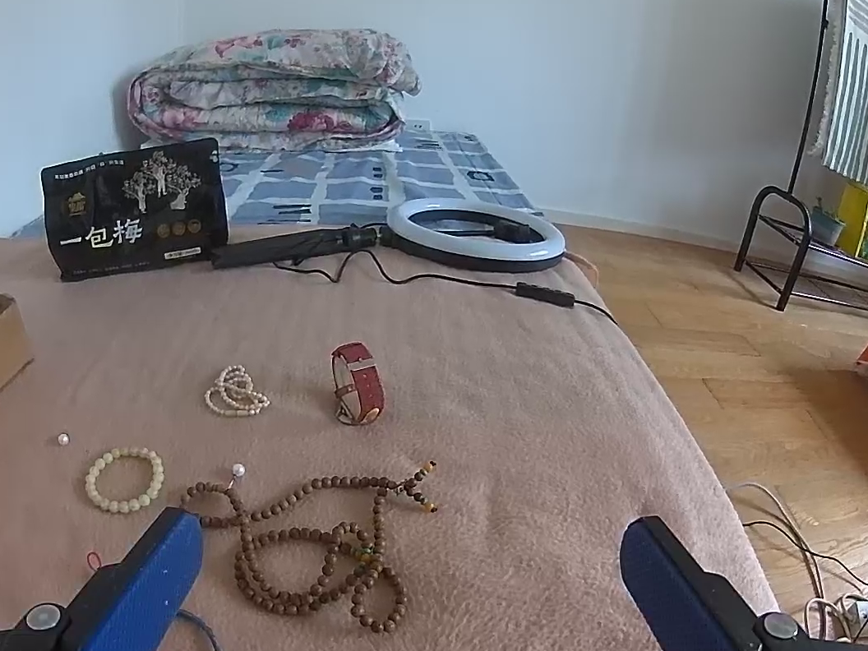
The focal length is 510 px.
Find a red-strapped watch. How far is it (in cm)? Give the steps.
Position in the image: (359, 381)
Endpoints: (353, 342), (362, 424)
Size in pixels = √((362 - 353)² + (424 - 342)²) = 82 px
Physical size ≈ 5.8 cm
Depth = focal length × physical size / size in pixels = 510 × 5.8 / 82 = 36.1 cm
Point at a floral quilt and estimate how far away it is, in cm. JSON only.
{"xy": [272, 88], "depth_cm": 108.5}
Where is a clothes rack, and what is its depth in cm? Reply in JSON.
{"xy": [811, 244], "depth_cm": 132.0}
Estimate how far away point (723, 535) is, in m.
0.30
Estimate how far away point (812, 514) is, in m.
0.70
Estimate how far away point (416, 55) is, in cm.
144.3
